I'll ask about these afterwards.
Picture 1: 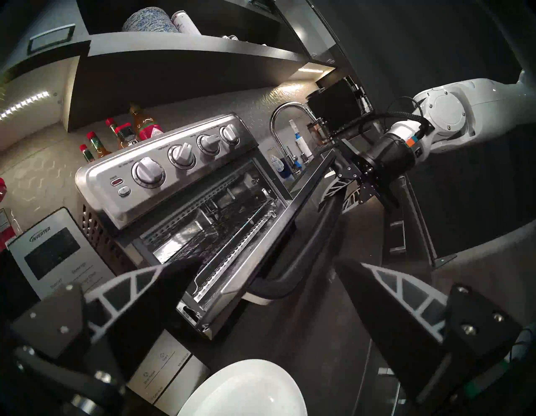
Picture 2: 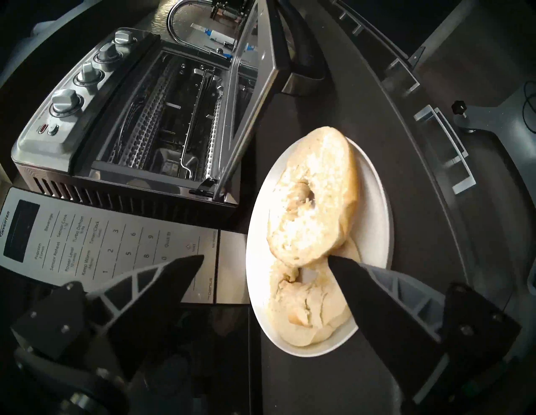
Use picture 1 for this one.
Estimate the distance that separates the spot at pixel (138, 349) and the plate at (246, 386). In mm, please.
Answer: 223
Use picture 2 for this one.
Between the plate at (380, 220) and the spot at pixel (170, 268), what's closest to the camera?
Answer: spot at pixel (170, 268)
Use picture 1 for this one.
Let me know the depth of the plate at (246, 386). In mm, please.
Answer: 212
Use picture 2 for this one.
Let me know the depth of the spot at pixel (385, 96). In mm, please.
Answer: 136
